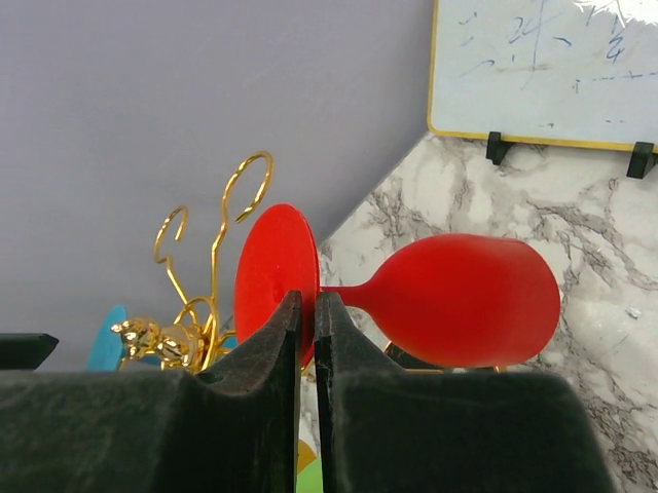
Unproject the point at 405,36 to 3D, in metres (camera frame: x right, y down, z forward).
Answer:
(0.097, -0.276, 0.522)

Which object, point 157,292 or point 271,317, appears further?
point 157,292

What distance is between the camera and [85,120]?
47.4cm

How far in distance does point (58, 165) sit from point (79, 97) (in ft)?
0.320

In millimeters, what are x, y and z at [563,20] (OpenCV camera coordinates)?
(222, -218, 380)

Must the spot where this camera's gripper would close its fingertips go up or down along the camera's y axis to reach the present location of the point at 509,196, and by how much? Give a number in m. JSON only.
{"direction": "up", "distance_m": 0.077}

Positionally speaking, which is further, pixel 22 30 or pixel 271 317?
pixel 22 30

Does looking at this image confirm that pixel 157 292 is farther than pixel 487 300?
Yes

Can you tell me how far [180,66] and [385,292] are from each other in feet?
1.371

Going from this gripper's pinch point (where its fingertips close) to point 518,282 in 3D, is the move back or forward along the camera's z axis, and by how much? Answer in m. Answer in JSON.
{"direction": "forward", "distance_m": 0.029}

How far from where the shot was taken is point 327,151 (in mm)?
598

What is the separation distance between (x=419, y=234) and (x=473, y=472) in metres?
0.513

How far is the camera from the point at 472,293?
176mm

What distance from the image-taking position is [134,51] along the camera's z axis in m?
0.444

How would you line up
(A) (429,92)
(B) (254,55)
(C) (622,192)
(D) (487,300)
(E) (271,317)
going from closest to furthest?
(E) (271,317) → (D) (487,300) → (C) (622,192) → (B) (254,55) → (A) (429,92)

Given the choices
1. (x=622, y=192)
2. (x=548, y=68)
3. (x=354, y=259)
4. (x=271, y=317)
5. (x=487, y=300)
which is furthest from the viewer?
(x=354, y=259)

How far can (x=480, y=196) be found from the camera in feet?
1.588

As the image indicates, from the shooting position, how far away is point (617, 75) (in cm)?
35.5

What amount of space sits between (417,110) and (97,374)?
617 mm

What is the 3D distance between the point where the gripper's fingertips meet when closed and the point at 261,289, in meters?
0.042

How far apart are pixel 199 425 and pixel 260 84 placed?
1.739ft

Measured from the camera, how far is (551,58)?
39.6cm

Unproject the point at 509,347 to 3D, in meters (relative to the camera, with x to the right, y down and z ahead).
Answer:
(0.084, 0.047, 0.188)

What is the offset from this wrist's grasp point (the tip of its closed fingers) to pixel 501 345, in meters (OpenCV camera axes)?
(0.086, 0.027, 0.037)

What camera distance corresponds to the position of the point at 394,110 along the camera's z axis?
58.5 centimetres

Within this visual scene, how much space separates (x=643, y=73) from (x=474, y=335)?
0.318 metres

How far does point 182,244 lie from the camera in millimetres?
632
